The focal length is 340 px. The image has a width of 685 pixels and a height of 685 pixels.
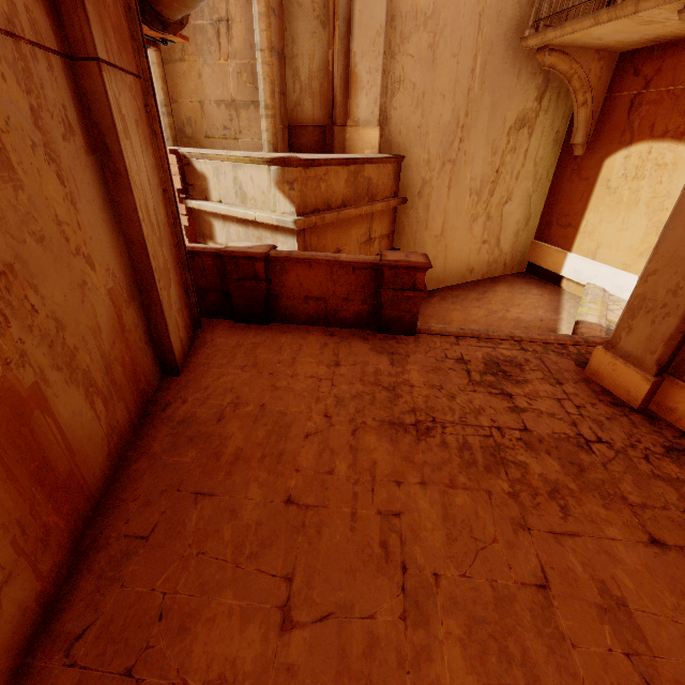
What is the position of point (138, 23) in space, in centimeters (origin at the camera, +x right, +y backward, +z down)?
(-215, -362, -338)

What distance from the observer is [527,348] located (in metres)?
5.23

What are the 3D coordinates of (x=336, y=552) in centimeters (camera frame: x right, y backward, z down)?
(-4, -254, 156)

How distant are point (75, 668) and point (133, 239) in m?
3.35

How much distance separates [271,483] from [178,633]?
1142mm

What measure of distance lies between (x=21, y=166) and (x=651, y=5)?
25.5 feet

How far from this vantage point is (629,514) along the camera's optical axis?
9.47ft

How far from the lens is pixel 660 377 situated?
12.8 feet

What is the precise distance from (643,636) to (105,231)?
5.09m

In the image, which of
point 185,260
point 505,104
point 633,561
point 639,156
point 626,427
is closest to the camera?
point 633,561

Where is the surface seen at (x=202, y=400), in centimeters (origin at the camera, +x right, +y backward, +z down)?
(-162, -396, 67)

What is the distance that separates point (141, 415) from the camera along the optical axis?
3697mm

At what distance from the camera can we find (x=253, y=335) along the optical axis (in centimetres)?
531

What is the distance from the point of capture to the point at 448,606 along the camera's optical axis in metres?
2.27

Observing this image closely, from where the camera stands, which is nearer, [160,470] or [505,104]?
[160,470]

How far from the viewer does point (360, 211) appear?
6984 mm

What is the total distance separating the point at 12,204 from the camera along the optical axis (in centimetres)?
208

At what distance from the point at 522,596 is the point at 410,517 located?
87cm

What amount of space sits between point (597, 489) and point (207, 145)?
30.8 ft

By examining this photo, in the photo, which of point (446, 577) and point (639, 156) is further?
point (639, 156)

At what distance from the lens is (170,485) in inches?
118

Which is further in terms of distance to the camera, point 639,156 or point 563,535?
point 639,156

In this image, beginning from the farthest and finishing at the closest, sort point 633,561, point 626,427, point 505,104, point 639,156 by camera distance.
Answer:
point 505,104
point 639,156
point 626,427
point 633,561
